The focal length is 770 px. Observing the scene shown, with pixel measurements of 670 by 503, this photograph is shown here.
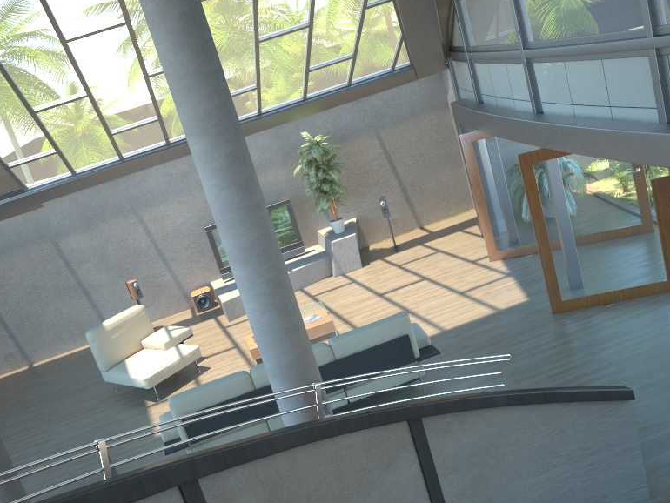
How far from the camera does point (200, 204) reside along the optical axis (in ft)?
44.7

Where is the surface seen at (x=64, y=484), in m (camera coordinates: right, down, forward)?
(-1.37, 1.18, 3.83)

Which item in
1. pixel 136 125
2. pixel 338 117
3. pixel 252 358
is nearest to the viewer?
pixel 252 358

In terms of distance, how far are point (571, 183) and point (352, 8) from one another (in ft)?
12.6

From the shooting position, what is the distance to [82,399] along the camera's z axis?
1107 centimetres

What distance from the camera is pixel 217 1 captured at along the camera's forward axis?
9151 millimetres

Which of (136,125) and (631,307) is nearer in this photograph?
(631,307)

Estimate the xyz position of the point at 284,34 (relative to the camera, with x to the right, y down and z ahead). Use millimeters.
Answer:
(-670, -2884, 10366)

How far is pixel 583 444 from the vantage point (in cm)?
529

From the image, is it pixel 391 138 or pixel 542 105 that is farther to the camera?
pixel 391 138

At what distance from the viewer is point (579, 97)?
821 centimetres

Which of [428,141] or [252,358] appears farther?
[428,141]

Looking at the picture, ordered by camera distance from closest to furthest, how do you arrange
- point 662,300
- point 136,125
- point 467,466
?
point 467,466, point 662,300, point 136,125

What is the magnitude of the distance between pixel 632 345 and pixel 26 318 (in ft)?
32.7

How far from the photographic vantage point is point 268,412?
782 cm

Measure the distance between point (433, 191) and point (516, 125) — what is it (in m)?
5.32

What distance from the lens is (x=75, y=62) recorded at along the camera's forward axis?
29.9ft

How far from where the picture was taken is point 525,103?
966 cm

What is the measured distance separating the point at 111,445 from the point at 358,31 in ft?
27.0

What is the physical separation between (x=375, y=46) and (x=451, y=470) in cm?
845

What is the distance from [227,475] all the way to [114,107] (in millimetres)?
8510

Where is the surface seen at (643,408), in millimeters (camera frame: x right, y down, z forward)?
(2716, 1387, 6890)

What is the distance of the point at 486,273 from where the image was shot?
37.1ft
